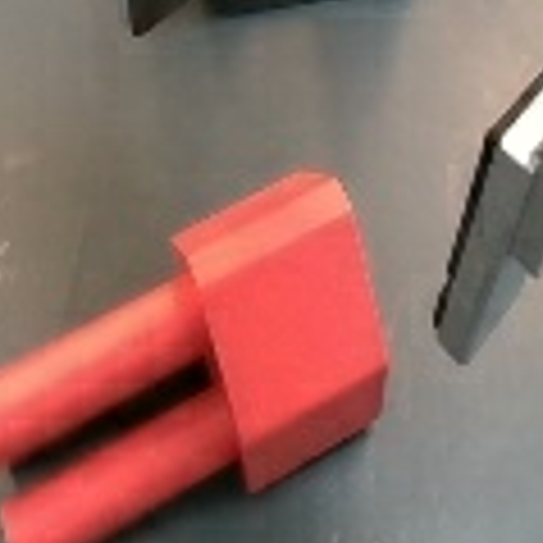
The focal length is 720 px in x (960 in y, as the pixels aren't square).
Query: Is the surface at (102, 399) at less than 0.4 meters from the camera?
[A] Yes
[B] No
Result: A
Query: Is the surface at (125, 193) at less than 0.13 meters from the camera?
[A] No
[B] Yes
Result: A
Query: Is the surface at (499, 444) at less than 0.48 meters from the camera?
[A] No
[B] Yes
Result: B
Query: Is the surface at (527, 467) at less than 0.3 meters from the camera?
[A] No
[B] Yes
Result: B
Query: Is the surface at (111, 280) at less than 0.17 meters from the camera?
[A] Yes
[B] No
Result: B
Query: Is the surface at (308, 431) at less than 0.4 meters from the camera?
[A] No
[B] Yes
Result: B
